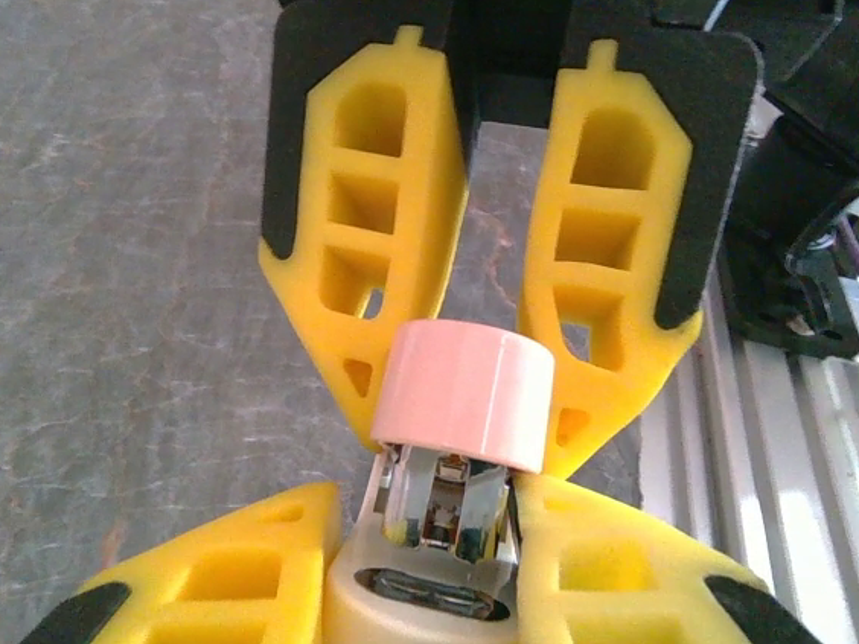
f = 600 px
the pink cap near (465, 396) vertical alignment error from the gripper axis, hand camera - 3.0 centimetres up.
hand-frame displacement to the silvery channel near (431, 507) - 0.0 centimetres to the right, 1.6 centimetres up and 1.4 centimetres back.
